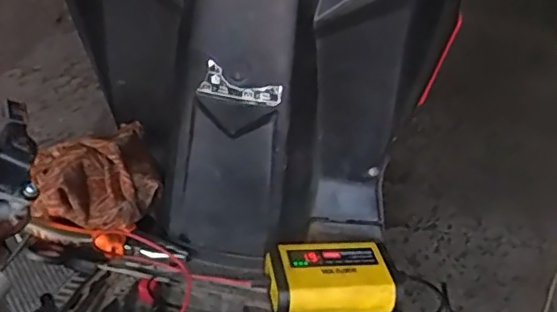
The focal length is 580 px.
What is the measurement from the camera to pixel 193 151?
22.27 inches

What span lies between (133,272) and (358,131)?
0.272 metres

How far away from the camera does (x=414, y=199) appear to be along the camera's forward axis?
111.8cm

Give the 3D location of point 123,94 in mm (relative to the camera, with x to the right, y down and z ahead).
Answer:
(-170, -67, 630)

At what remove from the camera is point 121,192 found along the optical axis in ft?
1.937

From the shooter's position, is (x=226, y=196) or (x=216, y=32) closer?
(x=216, y=32)

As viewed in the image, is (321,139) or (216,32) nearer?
(216,32)

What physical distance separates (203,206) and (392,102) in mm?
218

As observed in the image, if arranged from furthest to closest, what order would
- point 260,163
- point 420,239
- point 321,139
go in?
point 420,239 → point 321,139 → point 260,163

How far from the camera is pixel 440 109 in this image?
1.398m

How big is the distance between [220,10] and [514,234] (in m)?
0.802

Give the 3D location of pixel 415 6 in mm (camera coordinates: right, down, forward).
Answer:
(117, -128, 487)

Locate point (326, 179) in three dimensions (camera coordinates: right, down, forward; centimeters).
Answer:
(5.5, 2.7, 65.8)

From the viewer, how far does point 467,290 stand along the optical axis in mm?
949

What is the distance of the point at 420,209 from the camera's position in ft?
3.613

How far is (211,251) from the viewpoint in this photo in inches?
23.59

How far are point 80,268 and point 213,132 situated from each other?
0.185 m

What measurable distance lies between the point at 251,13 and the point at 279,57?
4.5 centimetres

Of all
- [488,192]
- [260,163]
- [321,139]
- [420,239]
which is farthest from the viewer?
[488,192]

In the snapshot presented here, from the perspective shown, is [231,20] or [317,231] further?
[317,231]

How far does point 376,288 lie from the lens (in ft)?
1.771

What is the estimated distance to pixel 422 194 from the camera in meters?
1.132

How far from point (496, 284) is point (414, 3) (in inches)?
24.97
